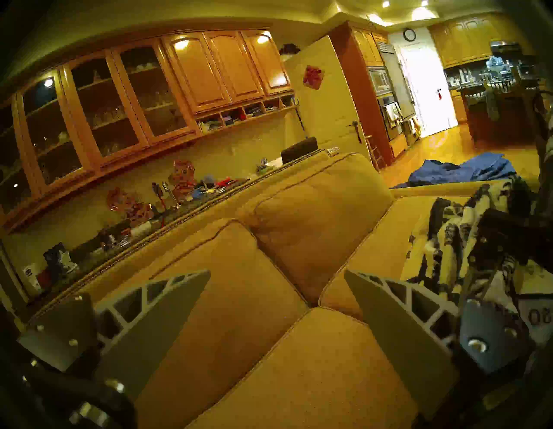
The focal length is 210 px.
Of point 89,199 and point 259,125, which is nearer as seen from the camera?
point 89,199

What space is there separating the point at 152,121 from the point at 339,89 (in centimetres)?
210.6

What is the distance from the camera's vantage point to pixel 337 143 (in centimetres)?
273.4

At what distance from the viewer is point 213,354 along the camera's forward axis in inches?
14.71

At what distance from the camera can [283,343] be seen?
40.6 centimetres

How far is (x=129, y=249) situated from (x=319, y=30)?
3759 mm

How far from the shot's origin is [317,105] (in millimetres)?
2661

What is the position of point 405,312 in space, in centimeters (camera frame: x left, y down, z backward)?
(-4.4, 3.4, -6.7)

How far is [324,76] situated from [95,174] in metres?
2.618

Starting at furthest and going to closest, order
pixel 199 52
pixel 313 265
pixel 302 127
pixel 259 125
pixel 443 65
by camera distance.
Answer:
pixel 443 65
pixel 302 127
pixel 259 125
pixel 199 52
pixel 313 265

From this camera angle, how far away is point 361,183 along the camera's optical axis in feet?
2.447

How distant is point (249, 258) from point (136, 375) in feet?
1.492

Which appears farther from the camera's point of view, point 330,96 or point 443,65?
point 443,65

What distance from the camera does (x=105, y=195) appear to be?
1.579m

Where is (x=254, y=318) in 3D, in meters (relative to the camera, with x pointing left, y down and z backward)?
(0.045, 0.219, -0.433)

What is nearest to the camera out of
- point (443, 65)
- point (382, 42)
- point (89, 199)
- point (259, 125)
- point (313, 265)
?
point (313, 265)

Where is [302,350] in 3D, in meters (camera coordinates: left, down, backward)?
(-0.051, 0.252, -0.371)

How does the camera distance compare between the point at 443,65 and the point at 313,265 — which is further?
the point at 443,65

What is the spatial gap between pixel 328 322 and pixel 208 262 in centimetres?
28.3

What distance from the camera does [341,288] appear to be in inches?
19.33

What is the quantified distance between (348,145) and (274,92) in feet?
3.783

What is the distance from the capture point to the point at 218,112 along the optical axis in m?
1.874

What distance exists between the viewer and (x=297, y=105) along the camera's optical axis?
2.533 m
